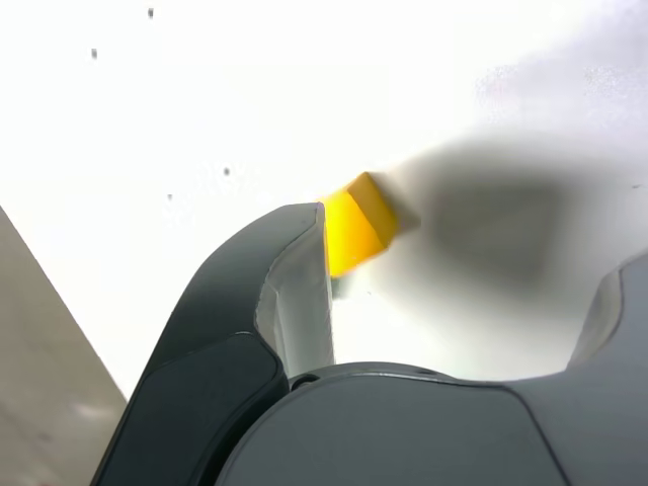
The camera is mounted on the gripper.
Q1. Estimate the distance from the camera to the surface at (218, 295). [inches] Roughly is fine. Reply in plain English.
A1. From the lens, the surface at (218, 295) is about 3 inches away.

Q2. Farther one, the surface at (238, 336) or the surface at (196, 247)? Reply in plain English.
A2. As for the surface at (238, 336) and the surface at (196, 247), the farther away is the surface at (196, 247).

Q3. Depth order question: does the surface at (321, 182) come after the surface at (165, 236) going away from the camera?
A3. no

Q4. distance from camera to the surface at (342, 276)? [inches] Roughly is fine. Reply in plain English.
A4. The z-distance from the camera to the surface at (342, 276) is 11 inches.

